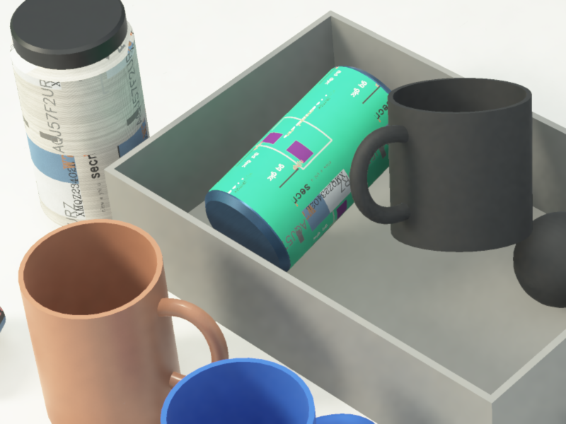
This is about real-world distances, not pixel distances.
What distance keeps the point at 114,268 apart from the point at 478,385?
8.61 inches

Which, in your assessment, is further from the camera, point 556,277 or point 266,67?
point 266,67

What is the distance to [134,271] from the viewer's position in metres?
1.27

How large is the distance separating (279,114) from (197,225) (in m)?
0.17

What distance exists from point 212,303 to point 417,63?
20.4cm

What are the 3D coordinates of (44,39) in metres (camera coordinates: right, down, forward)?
(-0.140, -0.102, 1.307)

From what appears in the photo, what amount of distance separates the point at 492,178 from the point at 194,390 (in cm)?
20.7

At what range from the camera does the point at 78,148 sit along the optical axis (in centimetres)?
134.3

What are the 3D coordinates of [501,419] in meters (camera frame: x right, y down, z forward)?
(0.116, 0.110, 1.176)

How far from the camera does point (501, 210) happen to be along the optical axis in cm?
124.9

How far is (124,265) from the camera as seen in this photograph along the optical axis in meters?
1.27

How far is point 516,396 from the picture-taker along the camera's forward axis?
1177 millimetres

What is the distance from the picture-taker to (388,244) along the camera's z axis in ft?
4.47

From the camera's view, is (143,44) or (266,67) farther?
(143,44)

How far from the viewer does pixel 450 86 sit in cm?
130.4

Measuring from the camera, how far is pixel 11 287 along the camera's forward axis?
136.5 centimetres

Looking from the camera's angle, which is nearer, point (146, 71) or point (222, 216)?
point (222, 216)
